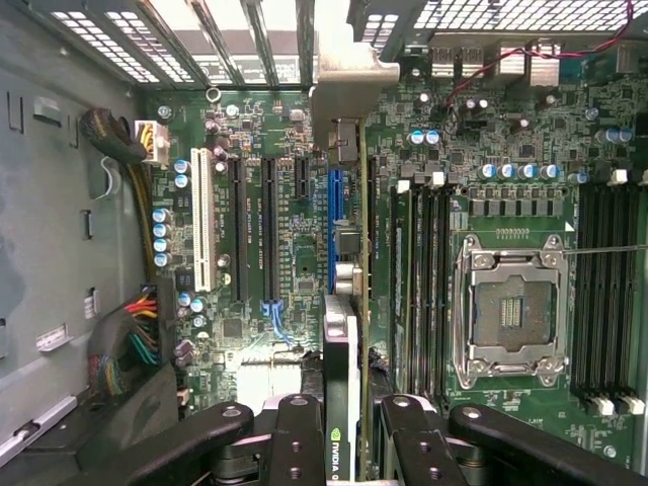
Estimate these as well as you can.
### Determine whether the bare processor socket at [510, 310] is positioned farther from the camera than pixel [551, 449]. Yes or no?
yes

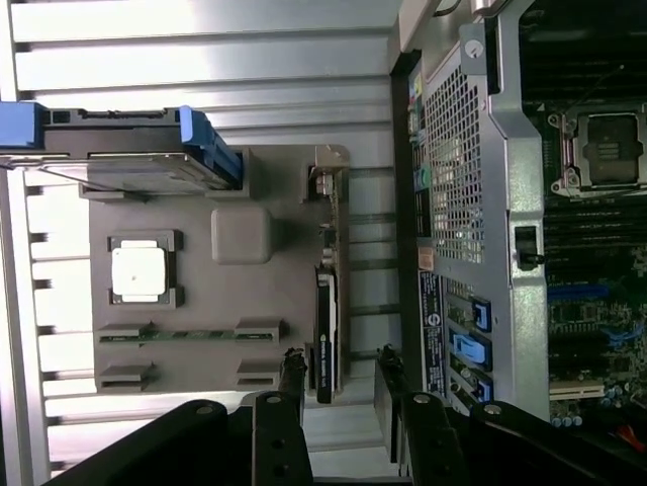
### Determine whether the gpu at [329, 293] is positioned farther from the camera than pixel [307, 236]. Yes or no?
no

